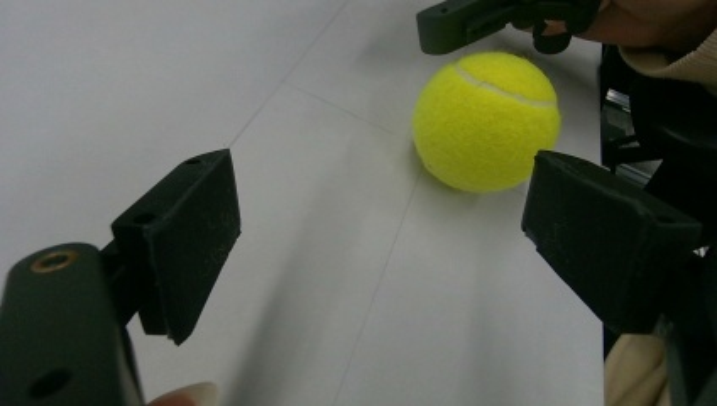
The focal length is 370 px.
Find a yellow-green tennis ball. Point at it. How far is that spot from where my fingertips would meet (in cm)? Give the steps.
Where the fingertips would meet: at (374, 187), depth ~ 10.8 cm
Yellow-green tennis ball: at (486, 114), depth ~ 15.0 cm
Forward = object depth - fingertip depth = 15.0 - 10.8 = 4.2 cm
Right of the fingertips ~ 4.8 cm
Down from the fingertips ~ -3.2 cm
Distance = sqrt(forward**2 + right**2 + down**2) = sqrt(4.2**2 + 4.8**2 + (-3.2)**2) = 7.1 cm
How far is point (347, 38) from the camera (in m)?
0.247
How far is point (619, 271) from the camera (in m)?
0.074
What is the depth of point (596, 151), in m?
0.242
